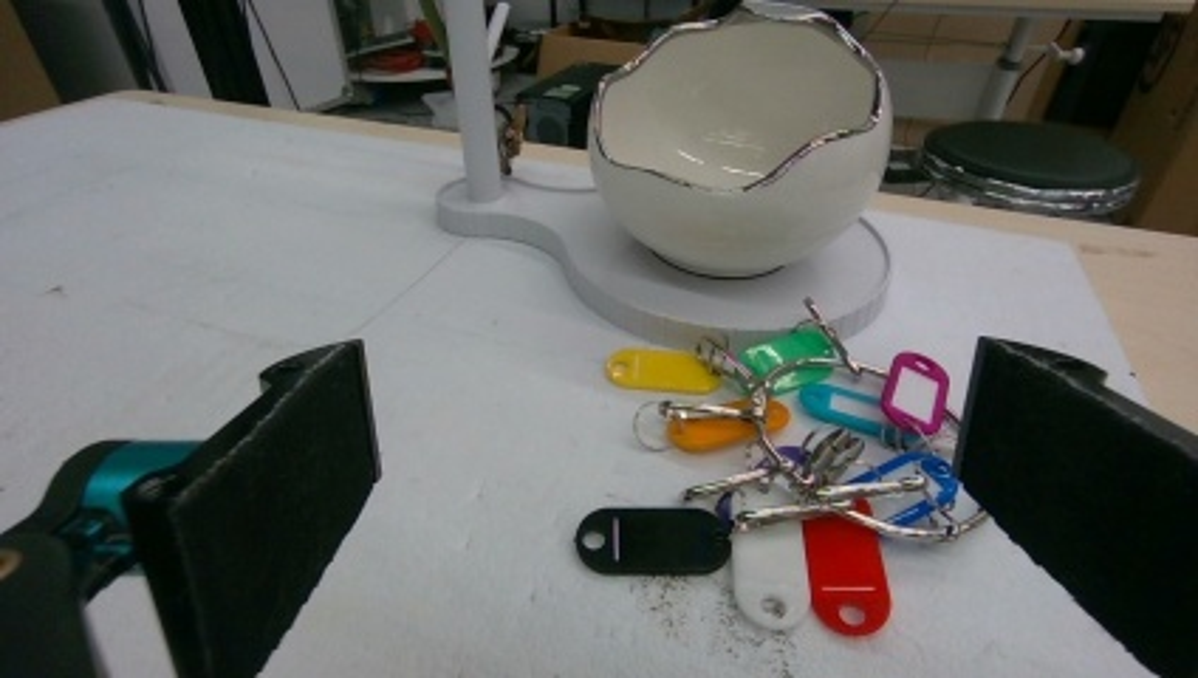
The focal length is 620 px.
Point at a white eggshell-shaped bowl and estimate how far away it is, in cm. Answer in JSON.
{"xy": [741, 139], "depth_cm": 32.2}
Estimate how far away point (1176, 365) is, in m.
0.268
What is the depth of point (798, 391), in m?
0.249
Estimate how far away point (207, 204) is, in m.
0.389
